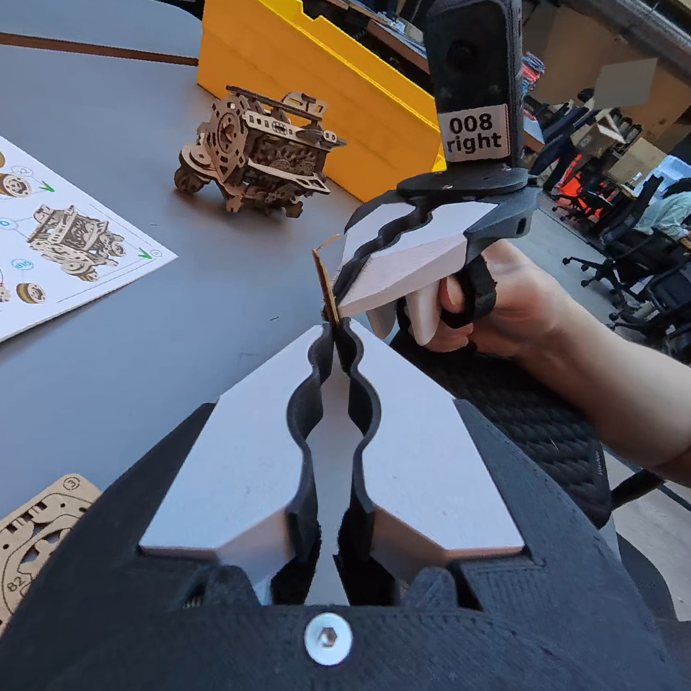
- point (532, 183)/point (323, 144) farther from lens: point (323, 144)
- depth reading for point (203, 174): 27.9 cm
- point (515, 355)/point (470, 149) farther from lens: point (515, 355)
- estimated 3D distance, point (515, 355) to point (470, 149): 14.9 cm
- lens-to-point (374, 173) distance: 43.6 cm
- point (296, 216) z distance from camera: 33.5 cm
